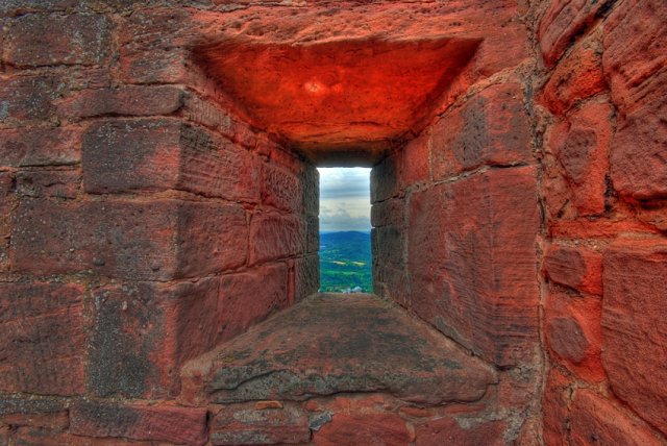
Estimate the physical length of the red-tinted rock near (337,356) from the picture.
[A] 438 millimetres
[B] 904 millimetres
B

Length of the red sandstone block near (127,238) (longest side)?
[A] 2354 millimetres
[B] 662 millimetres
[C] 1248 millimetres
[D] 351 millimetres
B

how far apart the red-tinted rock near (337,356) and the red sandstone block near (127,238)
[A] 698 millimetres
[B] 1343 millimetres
A

